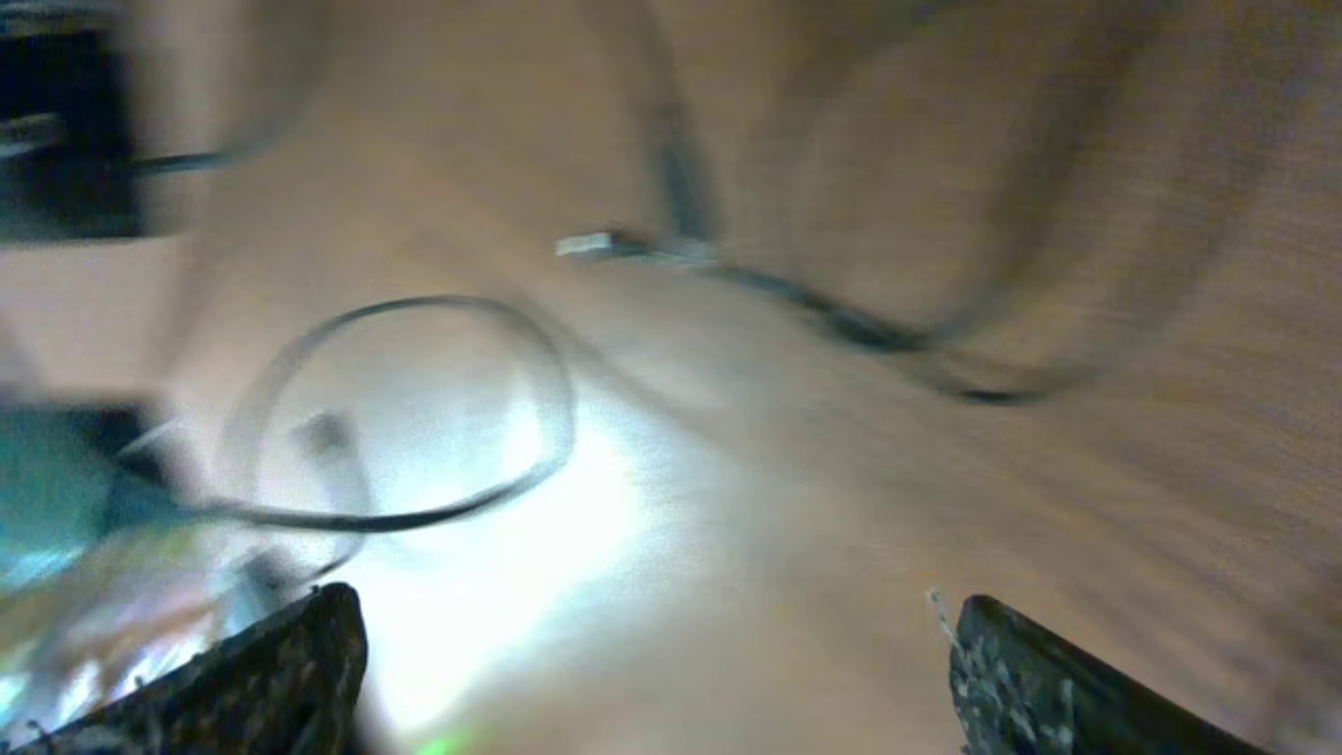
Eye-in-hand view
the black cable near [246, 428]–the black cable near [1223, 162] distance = 61.5 cm
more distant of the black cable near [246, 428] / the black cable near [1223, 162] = the black cable near [246, 428]
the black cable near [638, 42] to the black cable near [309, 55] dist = 35.0 cm
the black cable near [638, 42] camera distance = 28.8 cm
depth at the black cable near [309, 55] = 50.6 cm
